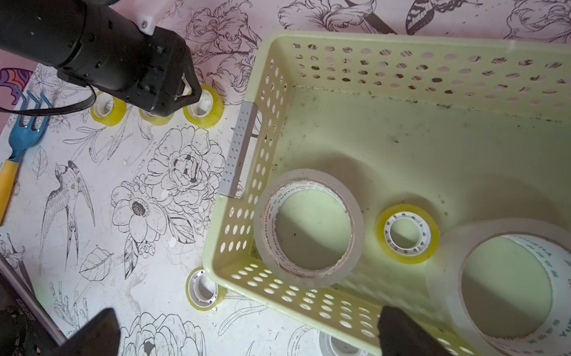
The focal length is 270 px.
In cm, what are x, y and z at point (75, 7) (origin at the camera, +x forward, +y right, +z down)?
(13.9, -12.0, -9.1)

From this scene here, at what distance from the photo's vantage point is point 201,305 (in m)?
0.286

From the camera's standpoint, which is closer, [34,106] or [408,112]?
[408,112]

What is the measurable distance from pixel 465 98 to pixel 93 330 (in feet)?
1.022

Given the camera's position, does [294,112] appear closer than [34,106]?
Yes

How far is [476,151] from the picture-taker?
0.897ft

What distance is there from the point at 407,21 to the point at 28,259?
1.899 feet

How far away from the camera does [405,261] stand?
0.844ft

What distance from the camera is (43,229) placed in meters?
0.361

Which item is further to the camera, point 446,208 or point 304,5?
point 304,5

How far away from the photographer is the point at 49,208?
36.5cm

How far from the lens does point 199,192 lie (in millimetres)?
323

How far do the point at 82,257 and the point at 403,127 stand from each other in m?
0.423

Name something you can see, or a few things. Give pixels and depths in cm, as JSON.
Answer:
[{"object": "storage box", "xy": [415, 44], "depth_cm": 21.9}]

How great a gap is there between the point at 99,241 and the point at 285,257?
257mm

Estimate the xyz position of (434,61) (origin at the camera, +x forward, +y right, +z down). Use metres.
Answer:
(0.231, 0.115, -0.087)

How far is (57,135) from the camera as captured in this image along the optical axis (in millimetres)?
383

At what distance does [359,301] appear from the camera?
0.268 meters
